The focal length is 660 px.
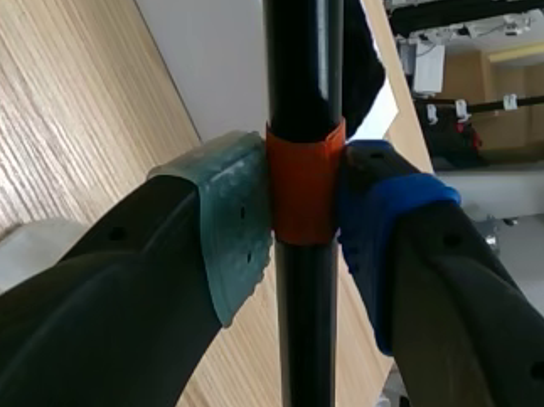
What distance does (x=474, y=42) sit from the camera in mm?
2239

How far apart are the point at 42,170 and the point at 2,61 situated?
0.051m

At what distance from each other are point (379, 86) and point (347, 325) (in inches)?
8.57

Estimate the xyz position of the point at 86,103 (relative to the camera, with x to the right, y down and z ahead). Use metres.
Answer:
(-0.089, -0.049, 0.332)

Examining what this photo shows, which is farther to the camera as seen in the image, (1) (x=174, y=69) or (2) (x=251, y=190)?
(1) (x=174, y=69)

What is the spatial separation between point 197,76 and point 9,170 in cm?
11.3

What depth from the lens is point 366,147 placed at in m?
0.121

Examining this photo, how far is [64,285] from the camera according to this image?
0.080 m

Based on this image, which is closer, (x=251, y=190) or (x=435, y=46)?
(x=251, y=190)

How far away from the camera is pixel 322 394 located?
5.79 inches

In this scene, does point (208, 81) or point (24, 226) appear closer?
point (24, 226)

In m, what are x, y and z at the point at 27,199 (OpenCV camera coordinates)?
(-0.106, -0.003, 0.306)

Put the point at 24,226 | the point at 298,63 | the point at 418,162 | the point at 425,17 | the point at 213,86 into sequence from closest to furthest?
the point at 298,63 → the point at 24,226 → the point at 213,86 → the point at 418,162 → the point at 425,17

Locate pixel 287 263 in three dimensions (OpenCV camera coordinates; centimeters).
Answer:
(0.3, 1.1, 12.9)

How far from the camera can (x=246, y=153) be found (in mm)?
115

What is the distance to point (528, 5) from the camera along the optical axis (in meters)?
1.744

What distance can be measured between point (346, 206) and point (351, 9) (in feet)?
0.948

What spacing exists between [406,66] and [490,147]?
1.620 ft

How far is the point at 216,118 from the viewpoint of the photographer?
378 mm

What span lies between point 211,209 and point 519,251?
2571mm

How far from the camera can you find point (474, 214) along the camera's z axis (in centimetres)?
240.8

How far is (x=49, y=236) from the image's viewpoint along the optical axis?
290mm

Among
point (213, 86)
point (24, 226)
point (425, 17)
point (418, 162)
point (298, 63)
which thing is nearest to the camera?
point (298, 63)
